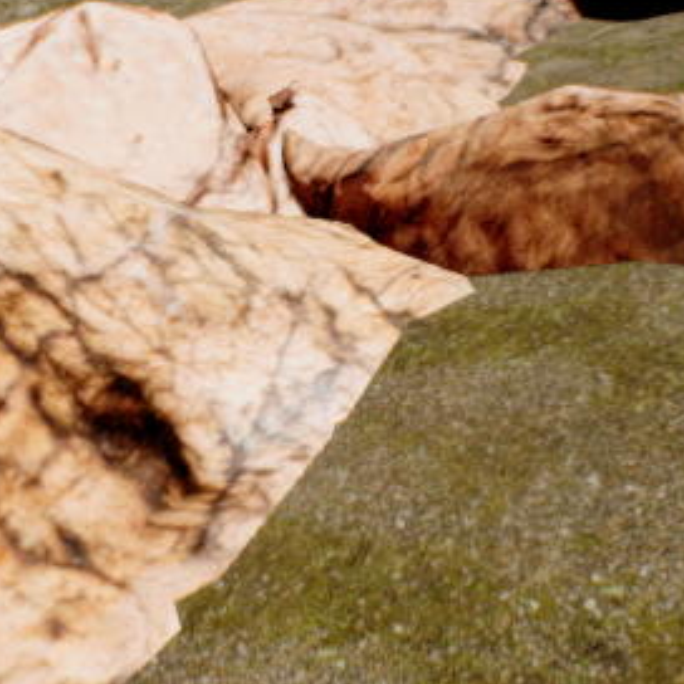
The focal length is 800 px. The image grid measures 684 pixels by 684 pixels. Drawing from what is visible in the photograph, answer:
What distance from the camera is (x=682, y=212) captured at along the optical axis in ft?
24.9

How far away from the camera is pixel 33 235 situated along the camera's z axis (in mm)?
6730

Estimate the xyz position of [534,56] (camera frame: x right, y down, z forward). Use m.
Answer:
(3.82, -5.70, 15.33)

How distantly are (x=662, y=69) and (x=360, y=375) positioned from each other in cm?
827

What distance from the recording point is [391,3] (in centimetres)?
1695

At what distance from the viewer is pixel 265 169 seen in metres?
11.4

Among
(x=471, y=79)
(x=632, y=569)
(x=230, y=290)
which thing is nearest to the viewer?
(x=632, y=569)

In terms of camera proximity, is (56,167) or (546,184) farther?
(546,184)

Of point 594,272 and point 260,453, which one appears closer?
point 260,453

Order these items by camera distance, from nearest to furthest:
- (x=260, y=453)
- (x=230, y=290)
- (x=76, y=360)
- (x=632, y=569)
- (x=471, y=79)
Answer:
(x=632, y=569), (x=76, y=360), (x=260, y=453), (x=230, y=290), (x=471, y=79)

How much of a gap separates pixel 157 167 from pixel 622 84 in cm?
754

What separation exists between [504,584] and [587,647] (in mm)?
689

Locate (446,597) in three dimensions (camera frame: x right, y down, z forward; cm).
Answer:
(67, 161, 550)

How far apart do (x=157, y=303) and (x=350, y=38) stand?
10381 millimetres

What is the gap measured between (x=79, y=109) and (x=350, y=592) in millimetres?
8248

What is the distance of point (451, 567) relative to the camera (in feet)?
18.7

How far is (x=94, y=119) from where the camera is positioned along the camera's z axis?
442 inches

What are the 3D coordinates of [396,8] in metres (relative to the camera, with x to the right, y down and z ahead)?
(1.18, -7.35, 16.83)

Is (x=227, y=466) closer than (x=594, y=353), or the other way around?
(x=594, y=353)

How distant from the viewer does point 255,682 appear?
549 cm

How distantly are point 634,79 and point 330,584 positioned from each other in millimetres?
10179

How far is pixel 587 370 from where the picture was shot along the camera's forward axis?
266 inches

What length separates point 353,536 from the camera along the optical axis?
624 centimetres
